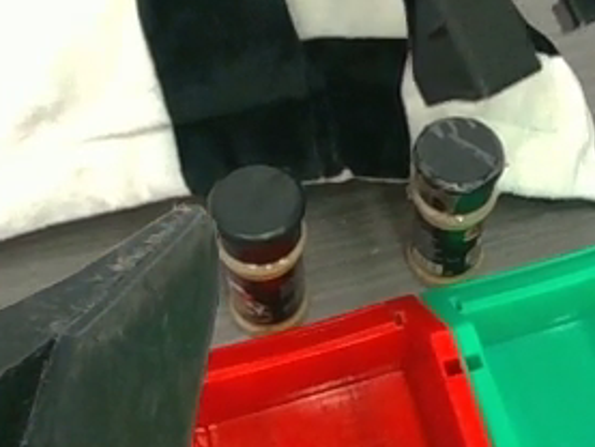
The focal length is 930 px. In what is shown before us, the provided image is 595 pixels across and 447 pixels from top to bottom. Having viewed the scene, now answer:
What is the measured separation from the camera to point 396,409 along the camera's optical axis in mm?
457

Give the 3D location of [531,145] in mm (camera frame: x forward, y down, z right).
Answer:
(477, -41, 123)

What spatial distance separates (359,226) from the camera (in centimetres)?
51.2

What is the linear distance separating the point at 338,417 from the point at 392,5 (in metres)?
0.20

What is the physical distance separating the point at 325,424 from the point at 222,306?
3.25 inches

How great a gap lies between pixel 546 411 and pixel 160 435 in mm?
364

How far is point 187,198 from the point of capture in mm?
507

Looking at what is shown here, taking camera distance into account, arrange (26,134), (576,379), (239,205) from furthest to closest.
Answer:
1. (576,379)
2. (26,134)
3. (239,205)

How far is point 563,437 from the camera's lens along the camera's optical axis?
1.471 feet

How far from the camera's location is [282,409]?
0.46m

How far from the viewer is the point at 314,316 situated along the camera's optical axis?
1.600 ft

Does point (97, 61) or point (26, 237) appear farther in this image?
point (26, 237)

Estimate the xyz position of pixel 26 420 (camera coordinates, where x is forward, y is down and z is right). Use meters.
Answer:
(0.086, 0.017, -0.023)

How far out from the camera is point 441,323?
40.3 cm

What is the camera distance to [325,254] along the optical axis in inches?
19.86

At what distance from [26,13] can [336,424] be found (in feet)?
0.76

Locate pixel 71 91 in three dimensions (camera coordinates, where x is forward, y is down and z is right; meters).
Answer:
(0.421, -0.059, -0.097)

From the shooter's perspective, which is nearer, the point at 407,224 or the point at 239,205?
the point at 239,205

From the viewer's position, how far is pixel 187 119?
43.5 cm

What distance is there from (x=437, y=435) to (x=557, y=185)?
14.8cm

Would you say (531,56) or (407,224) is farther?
(407,224)

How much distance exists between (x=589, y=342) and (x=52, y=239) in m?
0.28

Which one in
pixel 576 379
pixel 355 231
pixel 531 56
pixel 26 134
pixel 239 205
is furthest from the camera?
pixel 355 231
